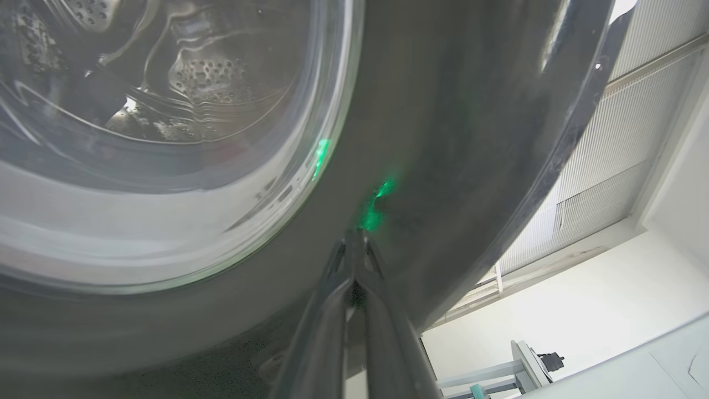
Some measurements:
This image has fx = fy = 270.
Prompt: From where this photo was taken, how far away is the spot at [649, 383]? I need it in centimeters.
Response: Estimated at 86 cm.

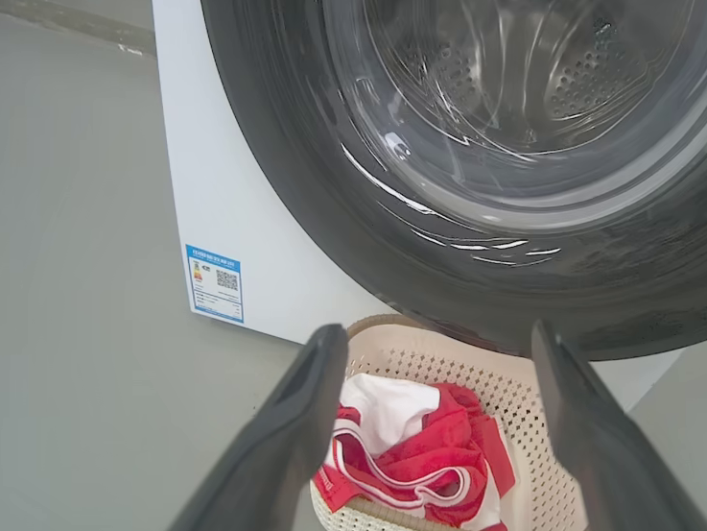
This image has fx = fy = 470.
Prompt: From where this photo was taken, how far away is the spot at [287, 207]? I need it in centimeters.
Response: Estimated at 48 cm.

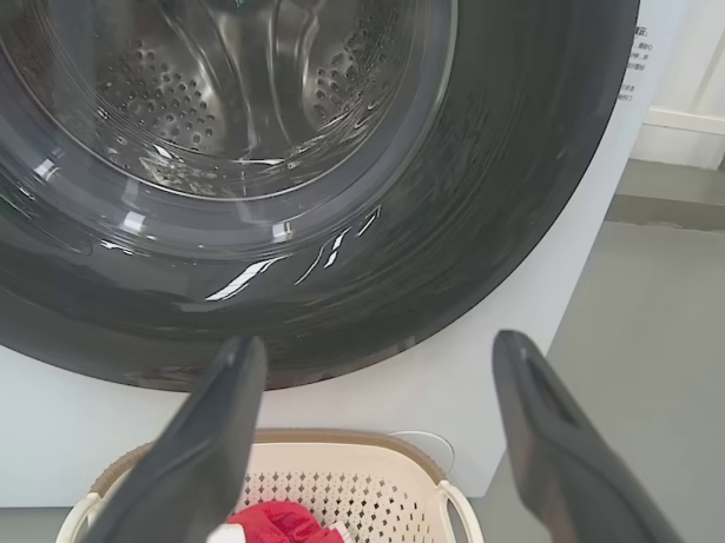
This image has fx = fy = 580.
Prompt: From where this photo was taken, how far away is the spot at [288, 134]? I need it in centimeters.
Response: Estimated at 42 cm.

